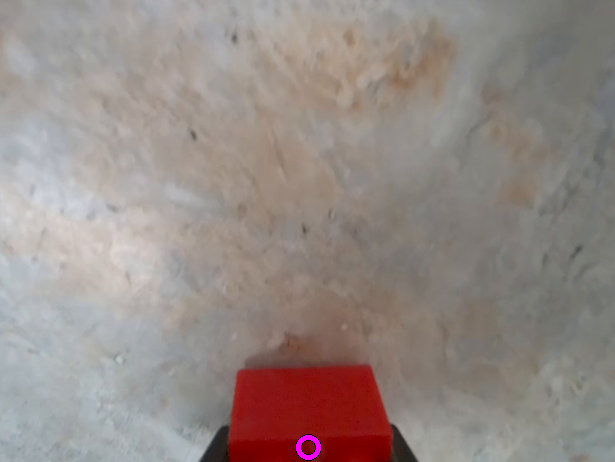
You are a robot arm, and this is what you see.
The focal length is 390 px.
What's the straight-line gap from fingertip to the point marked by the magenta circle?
0.8 in
